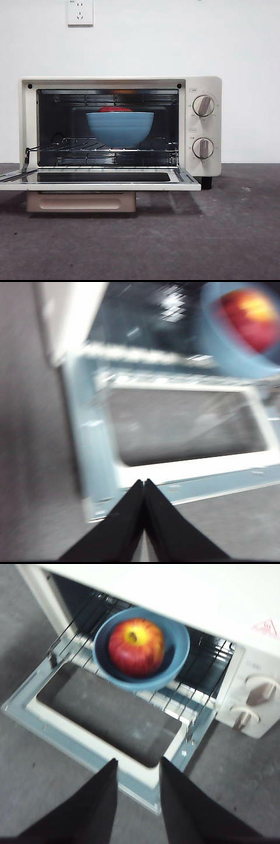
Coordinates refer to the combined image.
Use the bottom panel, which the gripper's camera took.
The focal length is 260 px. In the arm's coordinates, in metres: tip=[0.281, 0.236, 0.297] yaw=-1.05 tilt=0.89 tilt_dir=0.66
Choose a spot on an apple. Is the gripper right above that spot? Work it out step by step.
Apple: at (136, 646)
Where the gripper would land: (169, 820)
Gap right in the picture ≈ -0.021 m
Gap up in the picture ≈ 0.172 m
Picture right, in the arm's axes = (cos(yaw), sin(yaw)) = (cos(-1.05), sin(-1.05)) = (0.498, -0.867)
Picture up, in the arm's axes = (-sin(yaw), cos(yaw)) = (0.867, 0.498)
Move = gap right × picture right + gap up × picture up = -0.021 × (0.498, -0.867) + 0.172 × (0.867, 0.498) = (0.139, 0.104) m
New position = tip + move = (0.281, 0.236) + (0.139, 0.104) = (0.420, 0.340) m
Distance to move = √(0.139² + 0.104²) = 0.174 m
Lined up (within 0.02 m)? 0.174 ≥ 0.02, so no
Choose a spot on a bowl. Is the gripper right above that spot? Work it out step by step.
Bowl: at (179, 651)
Where the gripper would land: (169, 820)
Gap right in the picture ≈ 0.028 m
Gap up in the picture ≈ 0.176 m
Picture right, in the arm's axes = (cos(yaw), sin(yaw)) = (cos(-1.05), sin(-1.05)) = (0.498, -0.867)
Picture up, in the arm's axes = (-sin(yaw), cos(yaw)) = (0.867, 0.498)
Move = gap right × picture right + gap up × picture up = 0.028 × (0.498, -0.867) + 0.176 × (0.867, 0.498) = (0.167, 0.063) m
New position = tip + move = (0.281, 0.236) + (0.167, 0.063) = (0.448, 0.299) m
Distance to move = √(0.167² + 0.063²) = 0.178 m
Lined up (within 0.02 m)? 0.178 ≥ 0.02, so no
